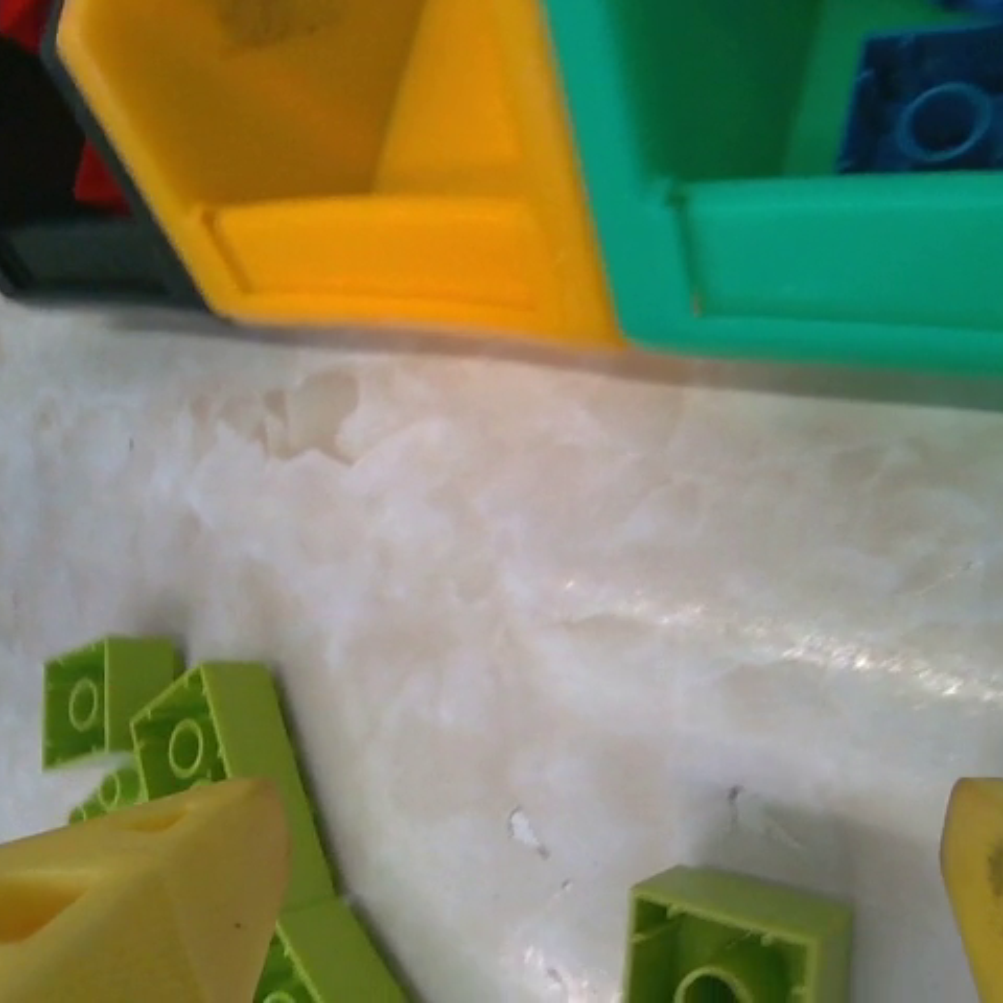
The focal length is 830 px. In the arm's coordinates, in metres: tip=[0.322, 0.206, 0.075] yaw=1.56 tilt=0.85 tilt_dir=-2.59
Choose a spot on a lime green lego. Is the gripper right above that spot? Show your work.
Lime green lego: pixel (715, 935)
Spot straight below the gripper: (800, 778)
Error right in the image ≈ -0.012 m
Error up in the image ≈ -0.025 m
Image right, in the arm's axes = (cos(yaw), sin(yaw)) = (cos(1.56), sin(1.56)) = (0.011, 1.000)
Image up, in the arm's axes = (-sin(yaw), cos(yaw)) = (-1.000, 0.011)
Move = error right × image right + error up × image up = -0.012 × (0.011, 1.000) + (-0.025) × (-1.000, 0.011) = (0.025, -0.012) m
Target = tip + move = (0.322, 0.206) + (0.025, -0.012) = (0.347, 0.194) m
Length of the move = √(0.025² + (-0.012)²) = 0.028 m
Lined up (within 0.02 m)? 0.028 ≥ 0.02, so no
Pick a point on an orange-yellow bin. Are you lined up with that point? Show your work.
Orange-yellow bin: pixel (347, 161)
Spot straight below the gripper: (800, 778)
Error right in the image ≈ -0.108 m
Error up in the image ≈ 0.156 m
Image right, in the arm's axes = (cos(yaw), sin(yaw)) = (cos(1.56), sin(1.56)) = (0.011, 1.000)
Image up, in the arm's axes = (-sin(yaw), cos(yaw)) = (-1.000, 0.011)
Move = error right × image right + error up × image up = -0.108 × (0.011, 1.000) + 0.156 × (-1.000, 0.011) = (-0.157, -0.106) m
Target = tip + move = (0.322, 0.206) + (-0.157, -0.106) = (0.165, 0.100) m
Length of the move = √((-0.157)² + (-0.106)²) = 0.189 m
Lined up (within 0.02 m)? 0.189 ≥ 0.02, so no
